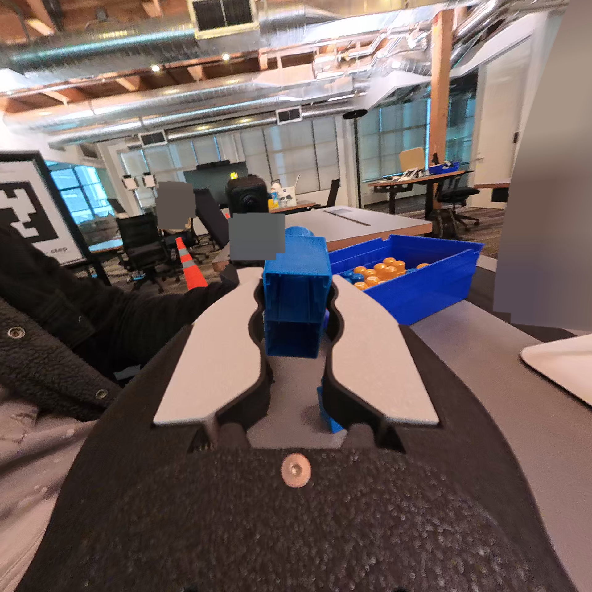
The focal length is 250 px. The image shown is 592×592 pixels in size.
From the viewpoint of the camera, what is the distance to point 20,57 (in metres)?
2.634

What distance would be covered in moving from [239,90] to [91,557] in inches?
242.07

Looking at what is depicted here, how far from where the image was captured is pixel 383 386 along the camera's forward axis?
2.78 inches

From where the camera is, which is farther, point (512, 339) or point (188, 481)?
point (512, 339)

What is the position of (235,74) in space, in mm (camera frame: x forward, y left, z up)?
(4777, 1171, 4255)

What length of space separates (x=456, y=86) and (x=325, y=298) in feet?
23.281

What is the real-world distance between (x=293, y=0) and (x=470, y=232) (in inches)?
136.74

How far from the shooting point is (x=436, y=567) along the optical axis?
3.8 centimetres

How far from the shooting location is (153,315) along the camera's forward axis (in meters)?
0.402

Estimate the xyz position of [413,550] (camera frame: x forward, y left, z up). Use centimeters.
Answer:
(4.0, -1.9, -4.1)

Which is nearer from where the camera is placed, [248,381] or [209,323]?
[248,381]

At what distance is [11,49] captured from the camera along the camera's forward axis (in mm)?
2599

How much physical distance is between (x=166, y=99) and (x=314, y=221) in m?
5.089

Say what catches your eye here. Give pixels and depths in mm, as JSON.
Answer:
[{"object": "blue two-stud mega block", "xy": [293, 307], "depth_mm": 128}, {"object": "blue bin", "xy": [422, 291], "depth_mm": 393}, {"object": "grey table", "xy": [480, 368], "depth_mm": 309}]

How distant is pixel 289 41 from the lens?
3.056 m

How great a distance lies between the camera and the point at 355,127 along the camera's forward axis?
172.51 inches

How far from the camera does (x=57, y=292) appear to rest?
1.103 ft

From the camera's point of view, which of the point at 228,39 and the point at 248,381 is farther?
the point at 228,39
